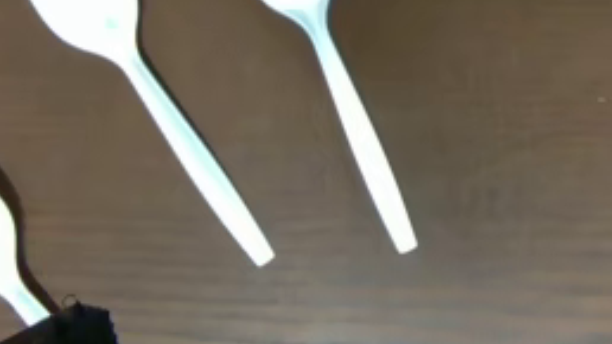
Operator: Which is closer to where the photo was taken from, the spot at (x=86, y=342) or the spot at (x=247, y=67)? Reply in plain English.
Robot: The spot at (x=86, y=342) is in front.
Operator: How far away from the viewer does the spot at (x=587, y=112) sit in inches? Reply in plain English.
Robot: I'd say 12.5in.
Operator: At what distance from the camera does the spot at (x=58, y=195) appear in inches? Reply in plain English.
Robot: That's 13.4in.
Operator: Say the depth of the spot at (x=480, y=179). (in inches) Reply in plain English.
Robot: It's roughly 12.7in from the lens.
Operator: Depth to the spot at (x=60, y=226), please. (in inches) Reply in plain English.
Robot: Close to 13.4in.
